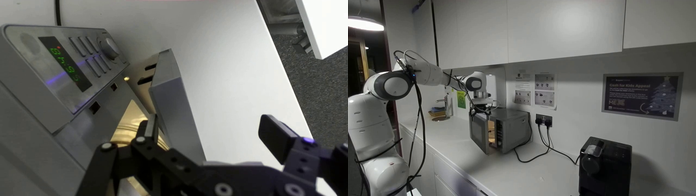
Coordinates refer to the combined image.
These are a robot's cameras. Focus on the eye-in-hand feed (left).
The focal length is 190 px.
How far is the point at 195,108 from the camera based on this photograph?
42.0cm

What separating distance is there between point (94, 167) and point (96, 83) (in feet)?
0.416

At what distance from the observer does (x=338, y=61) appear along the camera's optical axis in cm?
134.8

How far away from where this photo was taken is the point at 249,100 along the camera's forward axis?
1.375ft

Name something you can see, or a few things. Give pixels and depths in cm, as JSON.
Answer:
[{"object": "control panel", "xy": [68, 60], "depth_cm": 17.5}]

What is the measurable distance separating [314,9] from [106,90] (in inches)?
22.76

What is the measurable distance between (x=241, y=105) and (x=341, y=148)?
0.320 metres

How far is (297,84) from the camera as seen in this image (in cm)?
140.1

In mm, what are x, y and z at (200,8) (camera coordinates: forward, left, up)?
(351, -55, 168)

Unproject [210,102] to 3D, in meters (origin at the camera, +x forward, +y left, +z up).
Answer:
(0.416, -0.088, -0.010)

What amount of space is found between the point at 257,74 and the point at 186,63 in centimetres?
15.5

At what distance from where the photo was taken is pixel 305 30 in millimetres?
561

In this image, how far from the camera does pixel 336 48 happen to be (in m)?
0.541

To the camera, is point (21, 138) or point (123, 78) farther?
point (123, 78)

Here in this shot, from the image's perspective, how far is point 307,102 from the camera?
1.459 metres

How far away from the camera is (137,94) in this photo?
0.403m

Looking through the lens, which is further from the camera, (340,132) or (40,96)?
(340,132)
